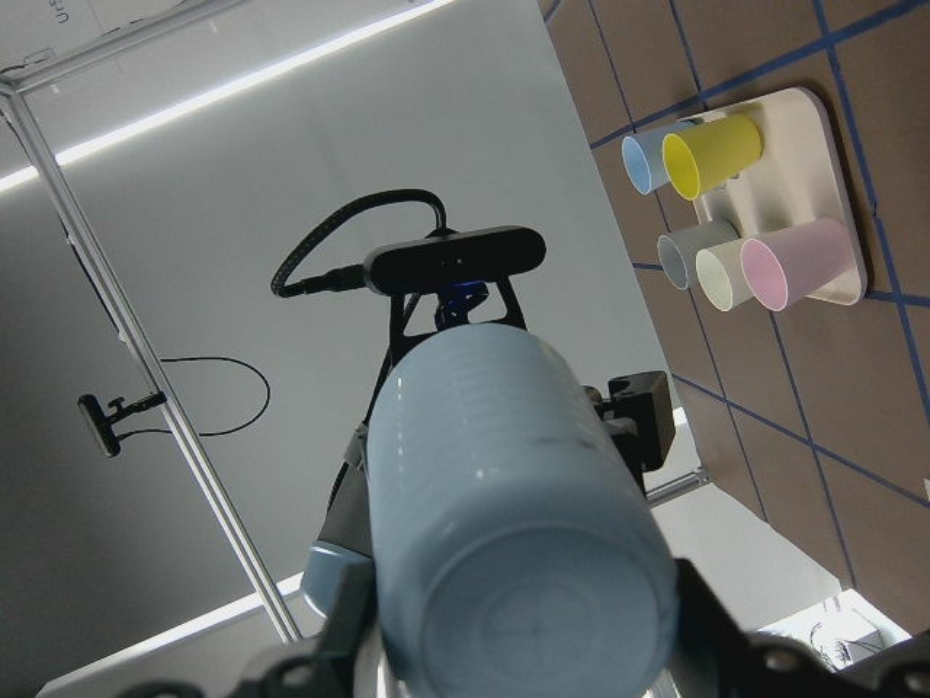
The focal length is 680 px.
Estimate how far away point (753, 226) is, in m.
0.817
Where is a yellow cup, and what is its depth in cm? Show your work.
Position in the image: (702, 156)
Edges: (697, 126), (727, 178)
Apparent size = √((727 − 697)² + (178 − 126)²) = 60 px
Physical size ≈ 6.5 cm
Distance = focal length × physical size / apparent size = 680 × 6.5 / 60 = 73.7 cm
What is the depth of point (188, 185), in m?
2.233
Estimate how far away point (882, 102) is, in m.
0.544
